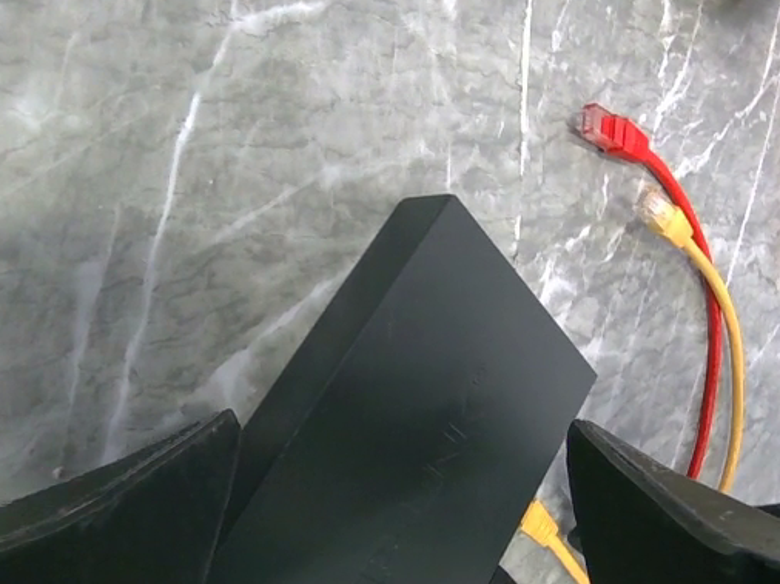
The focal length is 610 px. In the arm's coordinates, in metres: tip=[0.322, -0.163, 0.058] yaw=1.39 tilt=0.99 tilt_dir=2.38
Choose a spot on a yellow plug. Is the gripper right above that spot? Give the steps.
Yellow plug: at (540, 526)
Going straight down, the gripper lands at: (354, 418)
Offset right in the picture ≈ 0.091 m
Offset up in the picture ≈ -0.055 m
Picture right, in the arm's axes = (cos(yaw), sin(yaw)) = (cos(1.39), sin(1.39)) = (0.180, 0.984)
Picture up, in the arm's axes = (-sin(yaw), cos(yaw)) = (-0.984, 0.180)
Move = offset right × picture right + offset up × picture up = 0.091 × (0.180, 0.984) + (-0.055) × (-0.984, 0.180) = (0.071, 0.080) m
Goal = tip + move = (0.322, -0.163) + (0.071, 0.080) = (0.393, -0.083) m
Distance to move = √(0.071² + 0.080²) = 0.107 m
Lined up (within 0.02 m)? 0.107 ≥ 0.02, so no
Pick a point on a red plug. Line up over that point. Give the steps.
Red plug: at (608, 131)
Going straight down, the gripper lands at: (354, 418)
Offset right in the picture ≈ 0.124 m
Offset up in the picture ≈ 0.099 m
Picture right, in the arm's axes = (cos(yaw), sin(yaw)) = (cos(1.39), sin(1.39)) = (0.180, 0.984)
Picture up, in the arm's axes = (-sin(yaw), cos(yaw)) = (-0.984, 0.180)
Move = offset right × picture right + offset up × picture up = 0.124 × (0.180, 0.984) + 0.099 × (-0.984, 0.180) = (-0.075, 0.140) m
Goal = tip + move = (0.322, -0.163) + (-0.075, 0.140) = (0.247, -0.023) m
Distance to move = √((-0.075)² + 0.140²) = 0.159 m
Lined up to begin with (within 0.02 m)? 0.159 ≥ 0.02, so no
